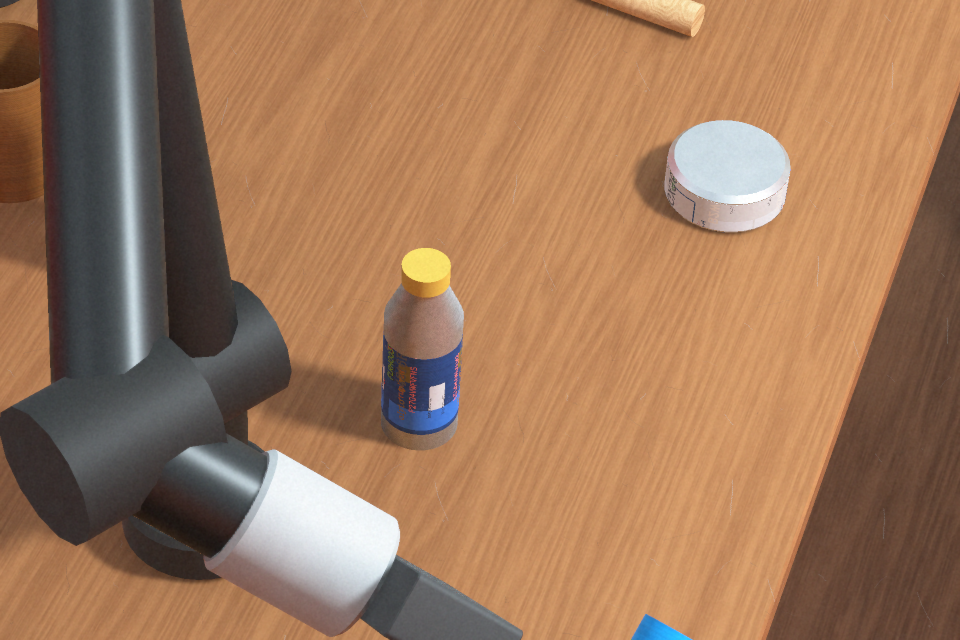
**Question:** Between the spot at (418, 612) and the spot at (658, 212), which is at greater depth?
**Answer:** spot at (658, 212)

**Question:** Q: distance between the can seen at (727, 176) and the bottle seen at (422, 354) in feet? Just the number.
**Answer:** 1.0

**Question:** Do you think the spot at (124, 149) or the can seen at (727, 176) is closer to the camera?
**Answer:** spot at (124, 149)

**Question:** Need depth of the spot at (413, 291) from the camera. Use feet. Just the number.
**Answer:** 5.9

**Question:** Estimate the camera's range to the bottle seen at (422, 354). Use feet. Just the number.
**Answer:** 5.9

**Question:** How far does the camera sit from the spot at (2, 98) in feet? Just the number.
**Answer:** 6.4

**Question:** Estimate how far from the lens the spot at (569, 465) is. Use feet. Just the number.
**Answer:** 6.1

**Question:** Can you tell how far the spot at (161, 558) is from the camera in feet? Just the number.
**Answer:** 5.8

